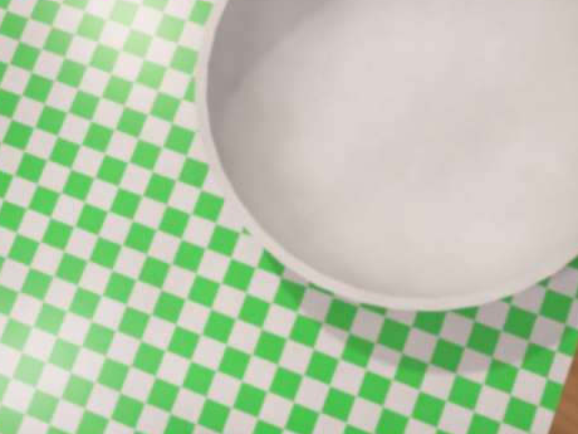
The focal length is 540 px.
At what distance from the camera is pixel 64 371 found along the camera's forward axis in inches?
6.50

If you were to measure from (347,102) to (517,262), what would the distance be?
69 millimetres

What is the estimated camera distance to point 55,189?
0.174m

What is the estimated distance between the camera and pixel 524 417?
158 millimetres

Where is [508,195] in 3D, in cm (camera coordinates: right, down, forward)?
(6.4, -0.6, 16.0)

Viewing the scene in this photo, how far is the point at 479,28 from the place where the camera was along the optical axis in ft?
0.557

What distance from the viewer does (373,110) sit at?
16.9 centimetres

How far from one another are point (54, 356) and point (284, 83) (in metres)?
0.110

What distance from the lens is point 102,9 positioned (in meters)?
0.183

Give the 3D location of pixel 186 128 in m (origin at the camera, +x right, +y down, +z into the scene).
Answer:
(-0.033, -0.028, 0.175)

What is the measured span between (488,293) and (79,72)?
0.142 meters

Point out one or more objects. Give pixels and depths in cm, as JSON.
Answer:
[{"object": "bowl", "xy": [424, 111], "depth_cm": 16.9}]

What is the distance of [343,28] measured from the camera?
0.173m

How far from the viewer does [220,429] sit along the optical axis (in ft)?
0.527
